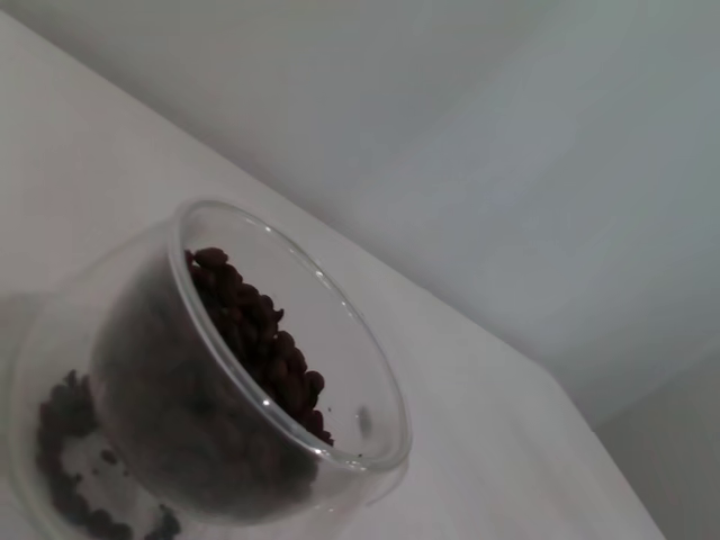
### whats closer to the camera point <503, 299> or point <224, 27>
point <224, 27>

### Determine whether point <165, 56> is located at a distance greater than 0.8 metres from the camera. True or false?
false

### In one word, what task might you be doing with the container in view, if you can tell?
Unclear

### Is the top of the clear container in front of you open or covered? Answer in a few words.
It is open.

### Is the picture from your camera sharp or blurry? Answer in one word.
Blurry

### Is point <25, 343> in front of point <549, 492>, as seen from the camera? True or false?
true

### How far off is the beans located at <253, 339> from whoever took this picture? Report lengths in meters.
0.203 metres

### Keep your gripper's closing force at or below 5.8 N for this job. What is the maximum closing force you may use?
The maximum closing force is 5.8 N.

